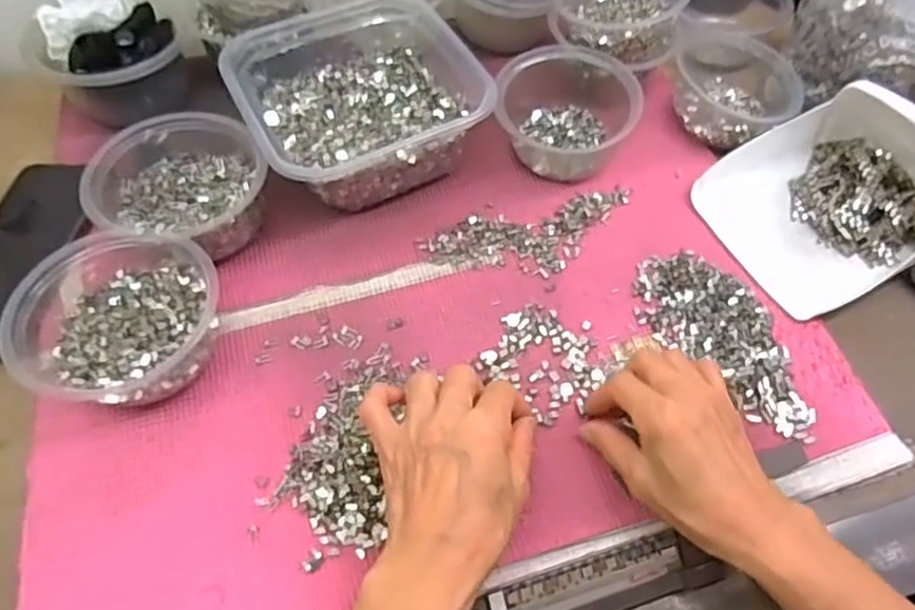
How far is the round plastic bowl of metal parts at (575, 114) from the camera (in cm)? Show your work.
Edge pixels: (494, 111), (642, 111)
Actual span ≈ 12.3 cm
Span in the image = 642 − 494 = 148 px
Focal length ≈ 660 px
Distance from the camera = focal length × actual span / span in the image = 660 × 12.3 / 148 = 54.9 cm
